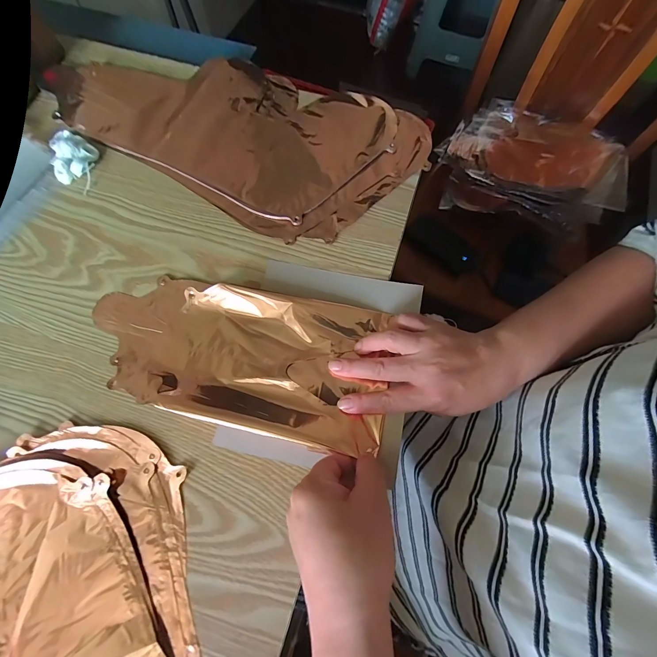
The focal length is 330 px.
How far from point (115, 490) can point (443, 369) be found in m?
0.298

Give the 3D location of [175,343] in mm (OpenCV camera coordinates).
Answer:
(-152, 15, 323)

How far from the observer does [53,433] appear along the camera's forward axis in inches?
11.58

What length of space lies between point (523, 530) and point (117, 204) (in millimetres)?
488

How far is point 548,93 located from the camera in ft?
2.460

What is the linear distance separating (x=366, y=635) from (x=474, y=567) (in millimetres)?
93

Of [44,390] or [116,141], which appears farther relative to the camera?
[116,141]

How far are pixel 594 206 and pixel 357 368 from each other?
654 millimetres

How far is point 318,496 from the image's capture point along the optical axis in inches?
8.58

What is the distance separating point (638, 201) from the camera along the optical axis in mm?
1071

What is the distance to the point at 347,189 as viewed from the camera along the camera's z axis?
37.9 centimetres

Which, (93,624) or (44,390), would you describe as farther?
(44,390)

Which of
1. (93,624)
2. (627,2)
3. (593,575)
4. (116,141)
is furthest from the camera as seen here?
(627,2)

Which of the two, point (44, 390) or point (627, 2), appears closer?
point (44, 390)

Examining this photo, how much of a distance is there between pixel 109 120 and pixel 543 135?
815mm

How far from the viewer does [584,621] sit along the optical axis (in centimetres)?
15.4

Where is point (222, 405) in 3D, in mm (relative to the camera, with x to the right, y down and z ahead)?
(-95, 69, 294)

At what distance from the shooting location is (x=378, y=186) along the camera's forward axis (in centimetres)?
38.2

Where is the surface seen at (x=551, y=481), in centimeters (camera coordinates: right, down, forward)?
(14.3, 9.8, 20.9)

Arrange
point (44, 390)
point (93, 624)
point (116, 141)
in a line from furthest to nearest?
point (116, 141) > point (44, 390) > point (93, 624)

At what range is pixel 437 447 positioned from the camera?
328 mm

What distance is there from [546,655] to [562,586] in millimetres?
32

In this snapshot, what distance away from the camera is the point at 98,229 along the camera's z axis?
0.367 m
